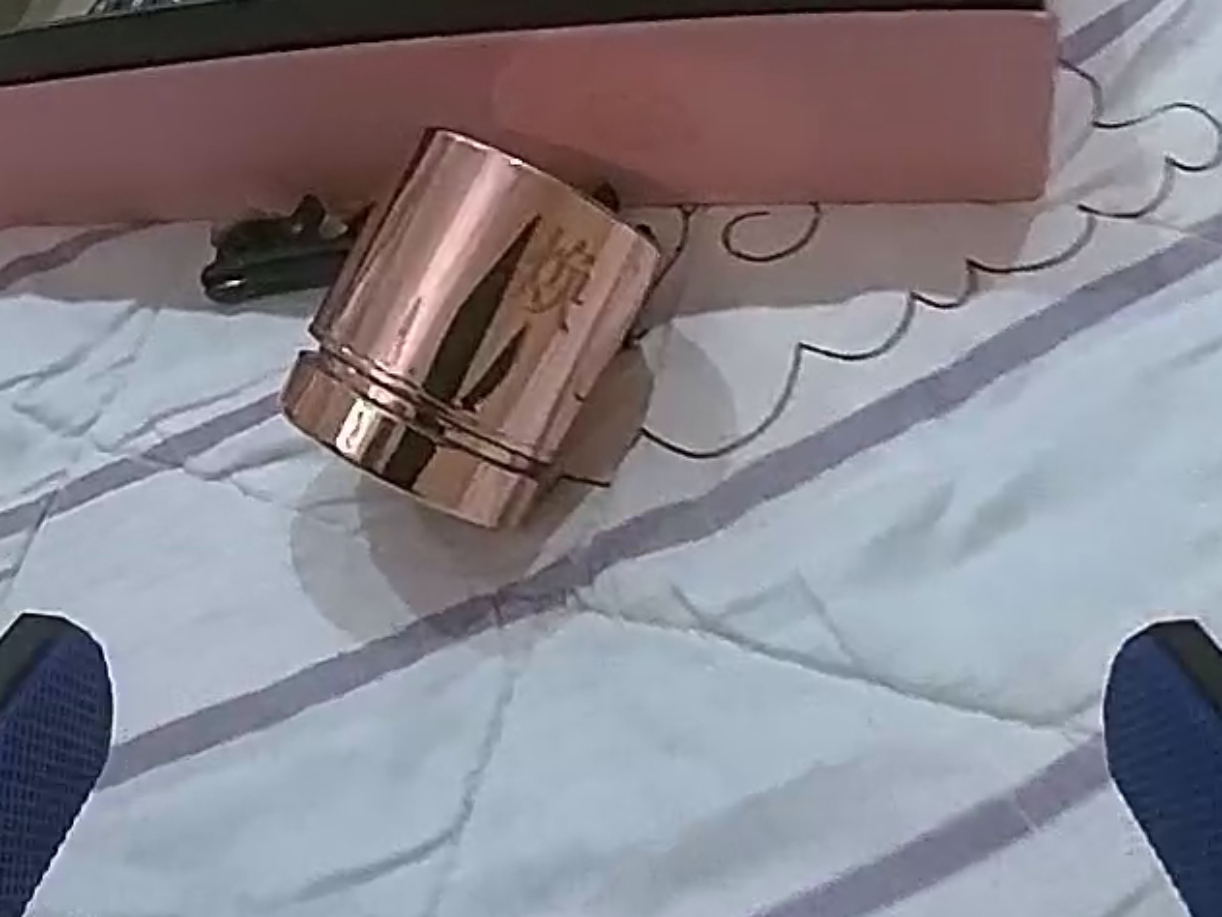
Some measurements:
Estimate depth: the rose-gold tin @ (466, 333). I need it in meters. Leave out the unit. 0.18
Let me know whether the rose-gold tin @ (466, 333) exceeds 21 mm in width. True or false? True
